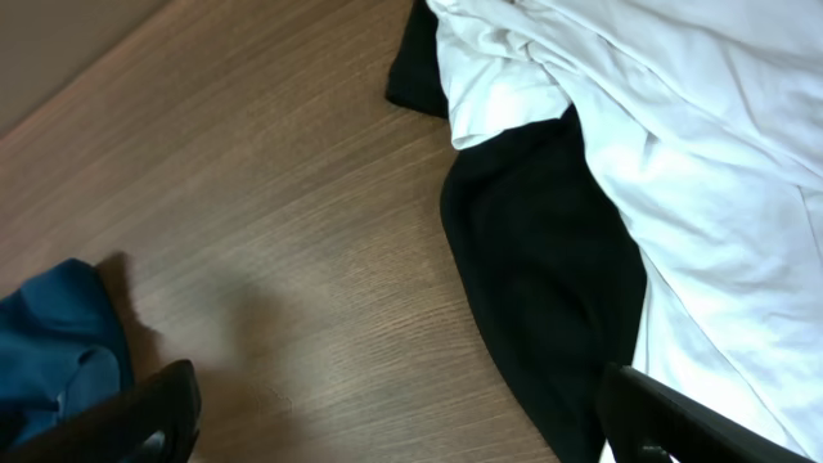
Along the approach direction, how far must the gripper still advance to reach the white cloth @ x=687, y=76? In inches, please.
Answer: 6.4in
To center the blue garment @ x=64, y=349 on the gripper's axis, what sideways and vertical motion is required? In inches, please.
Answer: 11.3in left; 6.4in down
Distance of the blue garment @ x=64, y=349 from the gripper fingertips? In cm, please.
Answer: 38.6cm
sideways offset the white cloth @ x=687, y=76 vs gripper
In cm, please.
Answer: 14.8cm right
